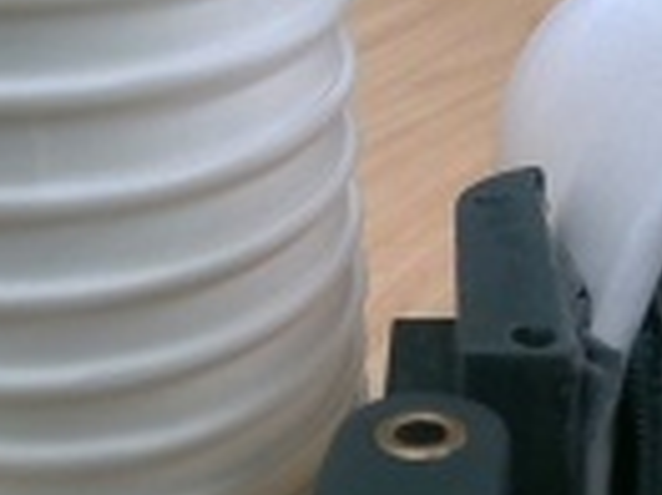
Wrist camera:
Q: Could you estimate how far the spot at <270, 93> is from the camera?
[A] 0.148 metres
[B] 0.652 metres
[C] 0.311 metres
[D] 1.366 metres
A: A
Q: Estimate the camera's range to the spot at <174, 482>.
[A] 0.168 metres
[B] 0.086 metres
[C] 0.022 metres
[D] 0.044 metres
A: A
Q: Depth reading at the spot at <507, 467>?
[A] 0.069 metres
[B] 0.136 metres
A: A
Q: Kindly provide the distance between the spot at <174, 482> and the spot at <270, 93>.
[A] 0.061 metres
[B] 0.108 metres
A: A
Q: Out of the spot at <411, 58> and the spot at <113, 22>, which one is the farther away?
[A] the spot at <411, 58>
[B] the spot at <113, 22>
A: A
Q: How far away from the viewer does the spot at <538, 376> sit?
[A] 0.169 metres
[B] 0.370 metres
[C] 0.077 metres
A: C
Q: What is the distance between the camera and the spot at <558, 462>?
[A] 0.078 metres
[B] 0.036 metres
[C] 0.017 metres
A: A
